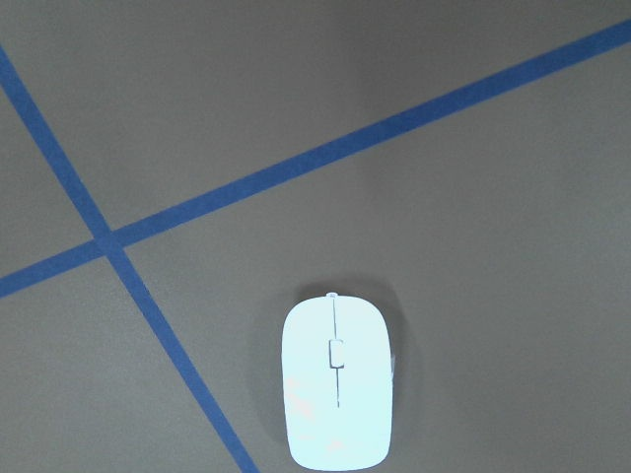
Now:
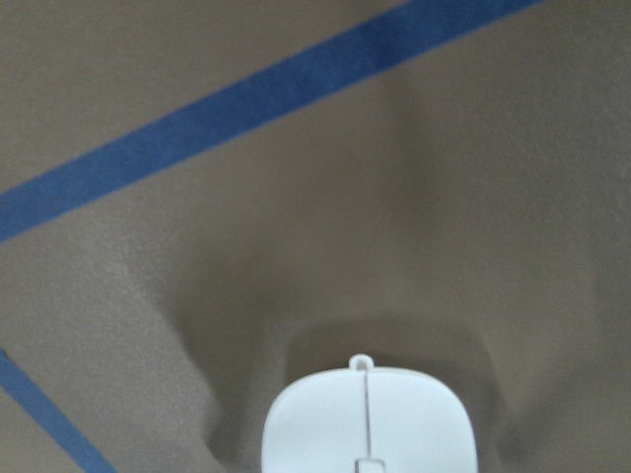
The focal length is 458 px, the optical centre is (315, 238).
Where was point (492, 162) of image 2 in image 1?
[410, 173]
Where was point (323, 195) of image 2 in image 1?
[328, 190]
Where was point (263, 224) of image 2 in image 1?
[298, 205]
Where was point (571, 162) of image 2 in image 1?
[448, 173]
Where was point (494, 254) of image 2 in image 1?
[416, 221]
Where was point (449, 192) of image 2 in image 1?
[390, 188]
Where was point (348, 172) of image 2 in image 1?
[340, 178]
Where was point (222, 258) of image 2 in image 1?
[276, 224]
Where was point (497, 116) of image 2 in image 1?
[410, 151]
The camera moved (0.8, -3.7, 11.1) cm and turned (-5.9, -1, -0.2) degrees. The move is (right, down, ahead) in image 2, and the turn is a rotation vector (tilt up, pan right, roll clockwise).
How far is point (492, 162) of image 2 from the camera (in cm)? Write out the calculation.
In image 1: (410, 173)
Lens distortion: small
Without the rotation = (410, 173) rotated by (5.9, 1, 0.2) degrees = (421, 124)
Disparity in x = 421 - 492 = -71 px
Pixels from centre = 421 - 315 = 106 px
Depth = (focal length * move right - pixels from centre * move ahead) / disparity = (458 * 0.8 - 106 * 11.1) / (-71) = (366.4 - 1176.6) / (-71) = -810.2 / (-71) = 11.4 cm
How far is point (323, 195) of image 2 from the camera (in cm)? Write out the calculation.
In image 1: (328, 190)
Lens distortion: small
Without the rotation = (328, 190) rotated by (5.9, 1, 0.2) degrees = (337, 142)
Disparity in y = 142 - 195 = -53 px
Pixels from centre = 142 - 238 = -96 px
Depth = (focal length * move down - pixels from centre * move ahead) / disparity = (458 * (-3.7) - (-96) * 11.1) / (-53) = (-1694.6 - (-1065.6)) / (-53) = -629 / (-53) = 11.9 cm
